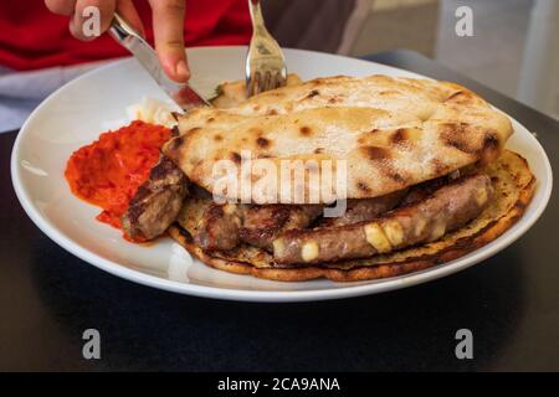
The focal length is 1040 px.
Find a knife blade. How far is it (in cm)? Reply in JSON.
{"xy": [154, 65], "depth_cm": 66.4}
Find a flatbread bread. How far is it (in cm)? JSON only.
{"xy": [395, 262], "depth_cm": 52.0}
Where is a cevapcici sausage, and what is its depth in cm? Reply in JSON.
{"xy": [390, 226], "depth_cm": 51.8}
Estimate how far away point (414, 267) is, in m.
0.516
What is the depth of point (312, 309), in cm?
54.4
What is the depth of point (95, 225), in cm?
57.4
